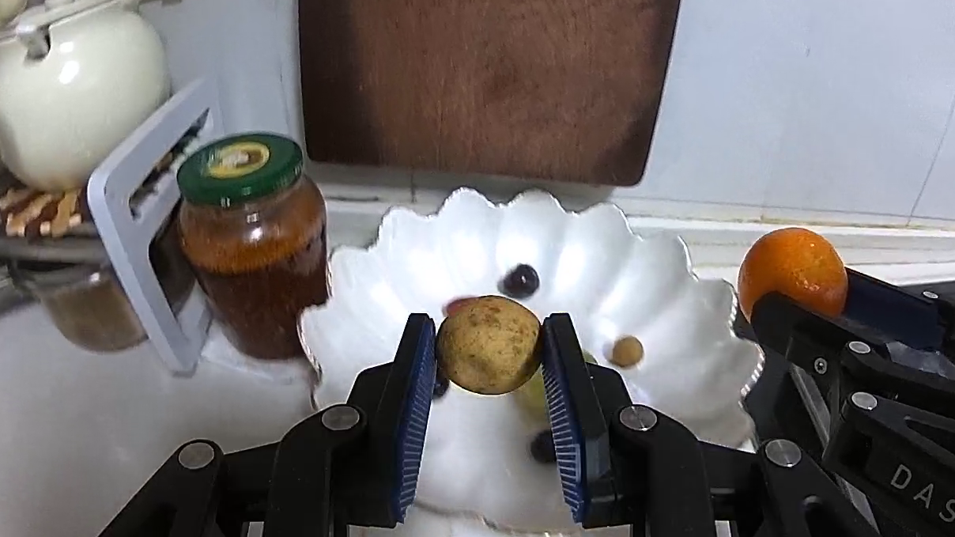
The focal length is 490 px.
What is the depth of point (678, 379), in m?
0.306
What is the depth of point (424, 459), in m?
0.255
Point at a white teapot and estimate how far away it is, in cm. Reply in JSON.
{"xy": [78, 66], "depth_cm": 21.9}
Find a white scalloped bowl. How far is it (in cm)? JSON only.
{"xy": [618, 285], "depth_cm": 38.1}
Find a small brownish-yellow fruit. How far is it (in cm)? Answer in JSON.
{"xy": [486, 345], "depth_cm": 11.1}
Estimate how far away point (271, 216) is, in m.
0.270
